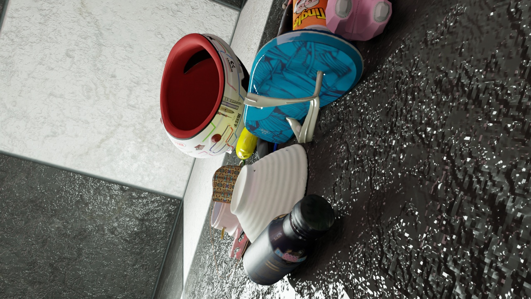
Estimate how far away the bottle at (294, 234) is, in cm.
42.7
